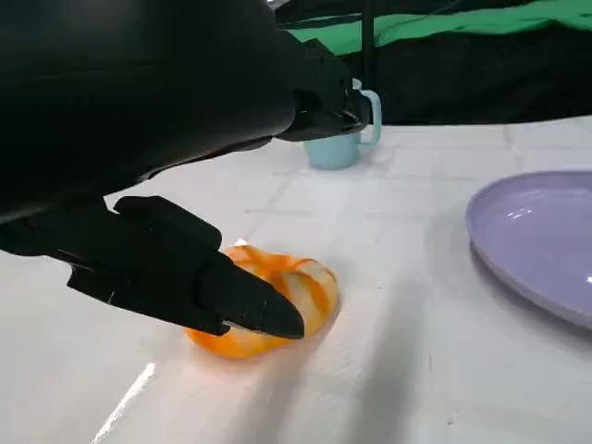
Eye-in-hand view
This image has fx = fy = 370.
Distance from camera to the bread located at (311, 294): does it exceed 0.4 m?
no
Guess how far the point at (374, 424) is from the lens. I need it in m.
It's 0.194 m away.
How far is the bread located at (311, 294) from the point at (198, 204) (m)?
Just about 0.242 m.
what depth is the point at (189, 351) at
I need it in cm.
It's 25.1 cm away.
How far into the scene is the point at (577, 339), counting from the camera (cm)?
About 22.1 cm from the camera.
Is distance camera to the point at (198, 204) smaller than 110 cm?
yes
